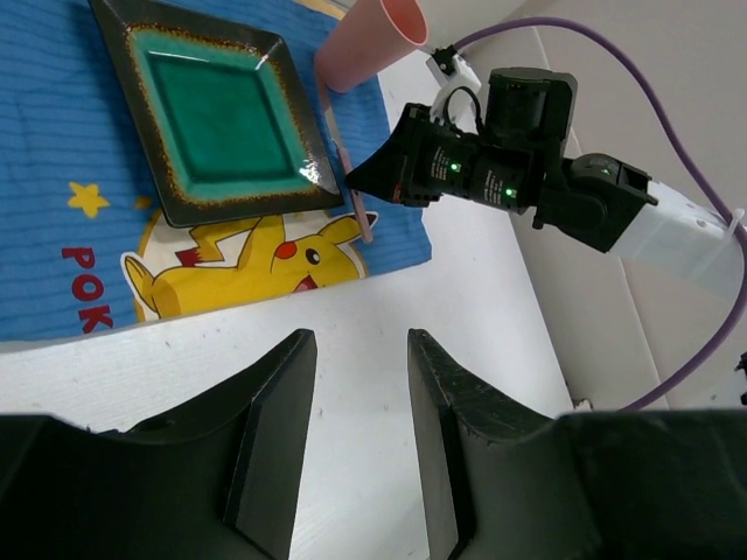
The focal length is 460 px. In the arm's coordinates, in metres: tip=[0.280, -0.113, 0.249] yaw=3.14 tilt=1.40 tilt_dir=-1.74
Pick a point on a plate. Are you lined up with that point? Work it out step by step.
Plate: at (222, 111)
Where the gripper would land, going straight down: (120, 424)
Offset right in the picture: about 0.022 m
Offset up in the picture: about 0.290 m
Picture right, in the arm's axes = (cos(yaw), sin(yaw)) = (cos(3.14), sin(3.14)) = (-1.000, 0.002)
Picture up, in the arm's axes = (-sin(yaw), cos(yaw)) = (-0.002, -1.000)
Move = offset right * picture right + offset up * picture up = 0.022 * (-1.000, 0.002) + 0.290 * (-0.002, -1.000) = (-0.023, -0.290) m
New position = tip + move = (0.280, -0.113) + (-0.023, -0.290) = (0.257, -0.403) m
Distance to move = sqrt((-0.023)^2 + (-0.290)^2) = 0.291 m
Lined up (within 0.02 m)? 0.291 >= 0.02, so no
